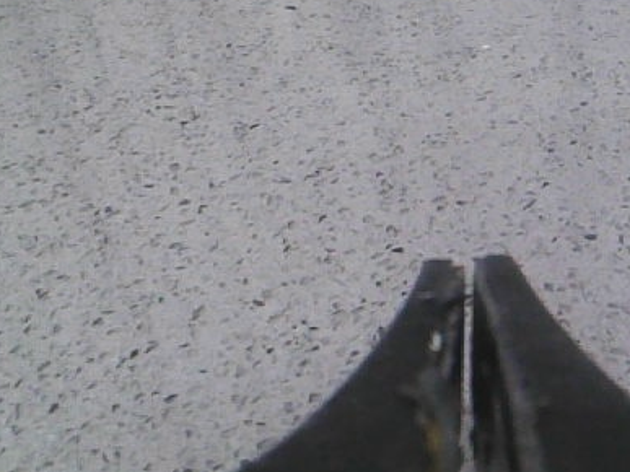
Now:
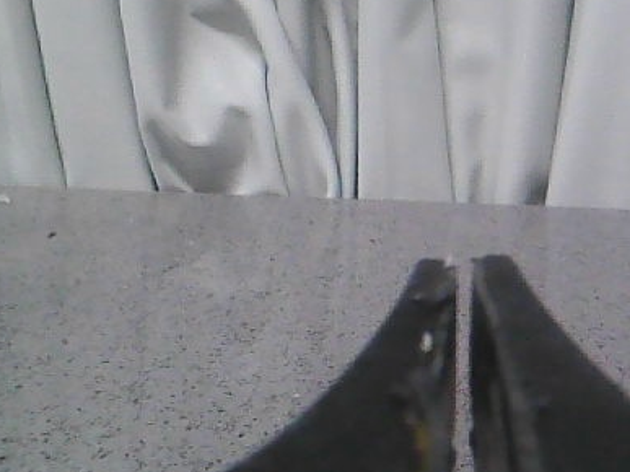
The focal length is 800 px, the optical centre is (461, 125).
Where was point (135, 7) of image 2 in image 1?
out of view
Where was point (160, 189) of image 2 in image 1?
out of view
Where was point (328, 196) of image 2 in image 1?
out of view
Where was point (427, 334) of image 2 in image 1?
on the gripper
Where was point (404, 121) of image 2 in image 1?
out of view
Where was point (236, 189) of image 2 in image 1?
out of view
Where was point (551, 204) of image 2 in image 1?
out of view
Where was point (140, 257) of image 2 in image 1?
out of view
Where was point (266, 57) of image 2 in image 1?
out of view
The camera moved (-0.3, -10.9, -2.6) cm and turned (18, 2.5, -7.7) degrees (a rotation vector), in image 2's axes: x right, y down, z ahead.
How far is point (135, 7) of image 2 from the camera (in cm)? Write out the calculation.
Same point in image 1: out of view, so can't triangulate
Depth ≈ 58.3 cm
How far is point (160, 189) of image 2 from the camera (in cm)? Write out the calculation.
Same point in image 1: out of view, so can't triangulate
Depth ≈ 63.6 cm
